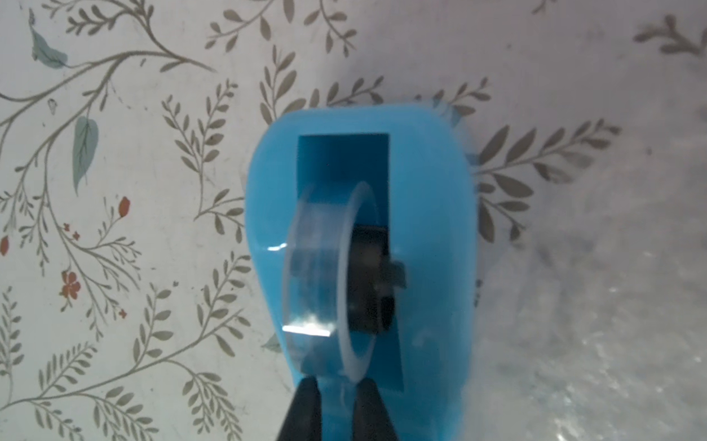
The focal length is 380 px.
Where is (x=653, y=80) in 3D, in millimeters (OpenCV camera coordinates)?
(77, -34, 98)

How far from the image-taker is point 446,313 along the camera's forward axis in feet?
0.28

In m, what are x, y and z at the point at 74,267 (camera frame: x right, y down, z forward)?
(-0.130, 0.020, 0.172)

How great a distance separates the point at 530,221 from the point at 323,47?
0.269 feet

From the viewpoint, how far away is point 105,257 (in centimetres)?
16.5

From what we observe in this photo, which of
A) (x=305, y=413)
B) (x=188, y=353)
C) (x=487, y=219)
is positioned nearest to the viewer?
(x=305, y=413)

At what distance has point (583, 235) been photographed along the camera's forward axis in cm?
10.9

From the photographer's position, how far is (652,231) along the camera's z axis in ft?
0.34

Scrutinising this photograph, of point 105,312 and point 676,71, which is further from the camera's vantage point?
point 105,312

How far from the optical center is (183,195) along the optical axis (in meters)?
0.15

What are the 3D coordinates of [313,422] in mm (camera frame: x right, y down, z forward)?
(-8, 38, 82)

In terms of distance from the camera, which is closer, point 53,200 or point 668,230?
point 668,230

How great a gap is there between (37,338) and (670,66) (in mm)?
270

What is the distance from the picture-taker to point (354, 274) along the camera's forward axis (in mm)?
84

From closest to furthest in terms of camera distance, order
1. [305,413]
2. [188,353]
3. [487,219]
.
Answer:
[305,413], [487,219], [188,353]

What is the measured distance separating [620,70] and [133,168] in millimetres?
171

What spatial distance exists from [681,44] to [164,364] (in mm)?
202

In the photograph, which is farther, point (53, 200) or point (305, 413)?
point (53, 200)

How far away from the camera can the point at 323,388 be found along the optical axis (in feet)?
0.32

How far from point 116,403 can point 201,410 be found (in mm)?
48

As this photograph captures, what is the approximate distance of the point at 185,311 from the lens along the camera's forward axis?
15.6cm

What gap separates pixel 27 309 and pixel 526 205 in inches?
9.06

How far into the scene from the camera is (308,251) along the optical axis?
0.265 ft
